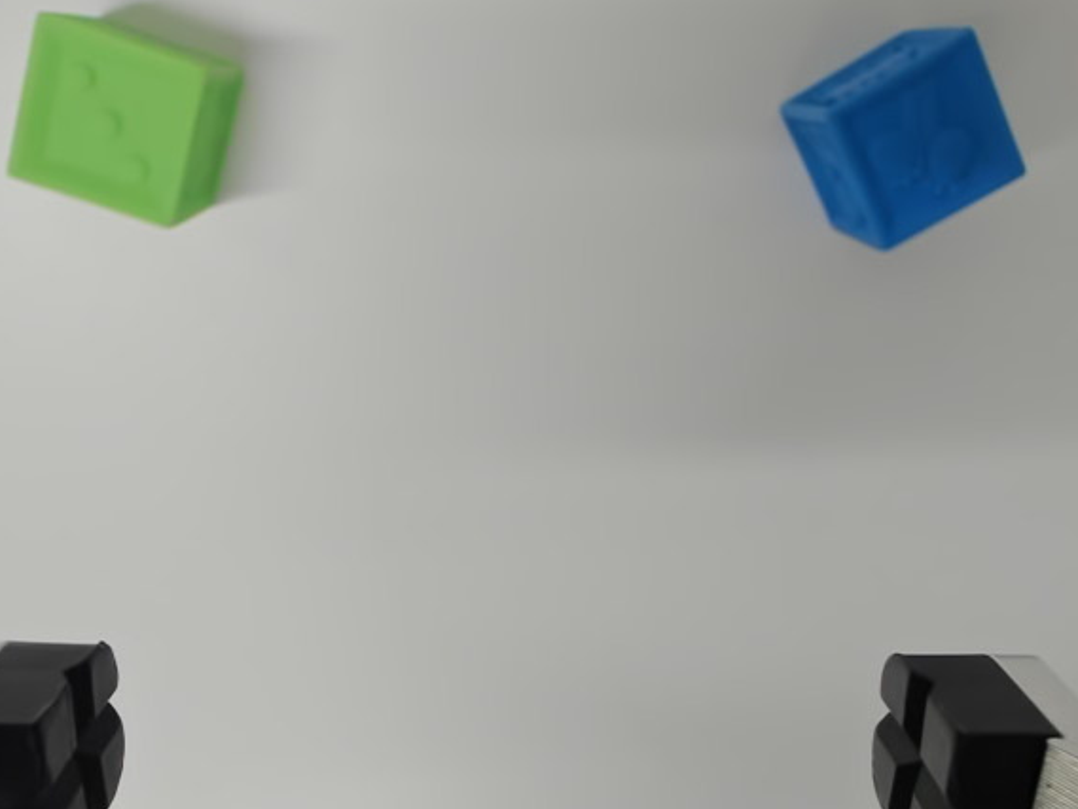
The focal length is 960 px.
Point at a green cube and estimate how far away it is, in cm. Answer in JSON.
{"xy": [127, 114], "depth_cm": 31.5}
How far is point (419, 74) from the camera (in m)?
0.361
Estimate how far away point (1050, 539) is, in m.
0.438
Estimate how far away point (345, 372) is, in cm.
39.7
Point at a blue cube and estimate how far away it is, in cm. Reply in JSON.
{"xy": [902, 135], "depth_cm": 32.8}
